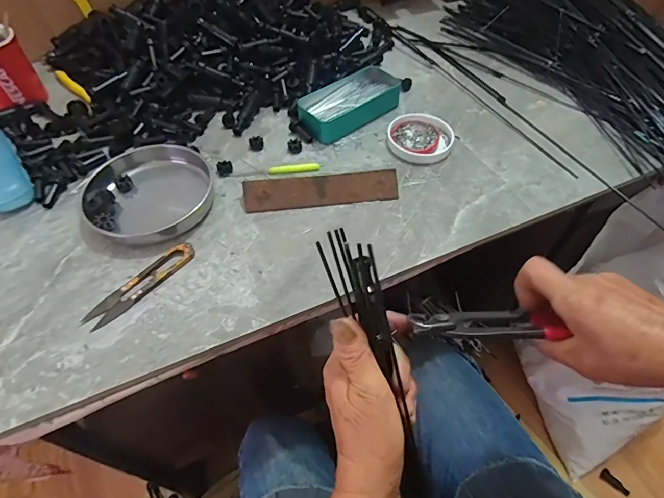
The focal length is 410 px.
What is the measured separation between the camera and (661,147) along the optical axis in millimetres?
533

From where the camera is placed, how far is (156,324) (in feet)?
1.33

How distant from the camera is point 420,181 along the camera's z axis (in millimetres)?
512

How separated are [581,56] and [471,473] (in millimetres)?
636

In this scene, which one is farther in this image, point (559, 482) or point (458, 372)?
point (458, 372)

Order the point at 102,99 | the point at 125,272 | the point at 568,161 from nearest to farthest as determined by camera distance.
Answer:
the point at 125,272 → the point at 568,161 → the point at 102,99

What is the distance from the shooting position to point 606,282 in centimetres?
28.0

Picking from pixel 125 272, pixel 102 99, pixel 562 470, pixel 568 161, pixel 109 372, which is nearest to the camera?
pixel 109 372

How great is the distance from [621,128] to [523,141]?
0.489ft

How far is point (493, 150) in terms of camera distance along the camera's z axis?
551 millimetres

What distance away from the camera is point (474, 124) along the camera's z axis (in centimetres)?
58.2

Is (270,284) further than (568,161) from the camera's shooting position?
No

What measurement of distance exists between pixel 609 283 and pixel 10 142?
0.69m

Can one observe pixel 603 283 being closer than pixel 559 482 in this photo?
Yes

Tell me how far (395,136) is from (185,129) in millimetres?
288

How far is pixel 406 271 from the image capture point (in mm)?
440

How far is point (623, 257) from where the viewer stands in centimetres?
75.9

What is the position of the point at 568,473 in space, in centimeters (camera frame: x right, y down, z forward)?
(60.6, 57.4, 99.5)

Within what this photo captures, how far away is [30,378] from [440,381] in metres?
0.44

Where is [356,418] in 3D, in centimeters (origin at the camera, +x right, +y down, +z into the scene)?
(1.7, 11.1, 26.7)

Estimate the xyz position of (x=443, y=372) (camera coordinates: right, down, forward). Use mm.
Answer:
(153, 169, 546)

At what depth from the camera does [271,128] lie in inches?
23.08

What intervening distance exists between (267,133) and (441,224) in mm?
279
